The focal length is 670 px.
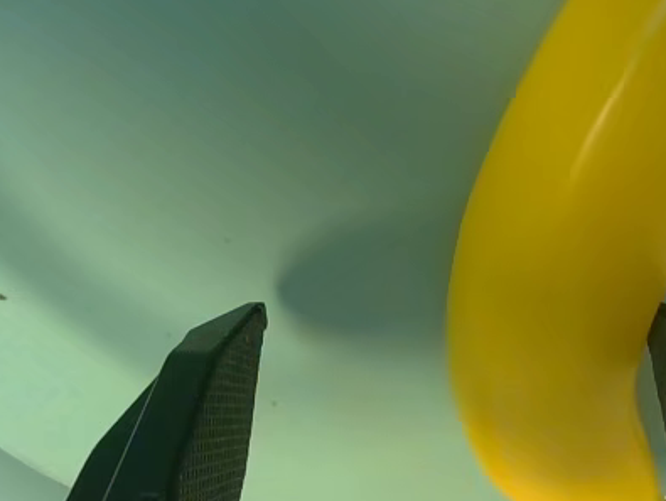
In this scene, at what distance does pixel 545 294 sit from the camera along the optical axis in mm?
106

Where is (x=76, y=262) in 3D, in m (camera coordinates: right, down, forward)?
(-0.054, 0.003, 0.147)

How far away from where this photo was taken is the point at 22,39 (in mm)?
124

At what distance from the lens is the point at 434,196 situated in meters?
0.14

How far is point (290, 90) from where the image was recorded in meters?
0.13

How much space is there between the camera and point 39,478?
18.2cm

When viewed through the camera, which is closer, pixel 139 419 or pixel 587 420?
pixel 139 419

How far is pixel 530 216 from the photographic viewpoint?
10.2 centimetres

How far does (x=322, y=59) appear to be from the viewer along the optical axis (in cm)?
12.4

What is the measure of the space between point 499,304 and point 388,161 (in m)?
0.04

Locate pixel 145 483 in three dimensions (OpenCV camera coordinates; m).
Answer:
(-0.022, 0.028, 0.080)

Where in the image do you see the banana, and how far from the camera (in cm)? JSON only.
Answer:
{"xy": [611, 221], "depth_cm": 9.9}

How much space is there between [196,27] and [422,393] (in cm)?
9.7

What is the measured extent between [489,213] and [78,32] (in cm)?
7.9

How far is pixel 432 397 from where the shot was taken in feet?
0.54

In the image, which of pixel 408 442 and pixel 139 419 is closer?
pixel 139 419

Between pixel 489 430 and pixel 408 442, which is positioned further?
pixel 408 442

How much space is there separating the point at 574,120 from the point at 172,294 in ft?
0.31
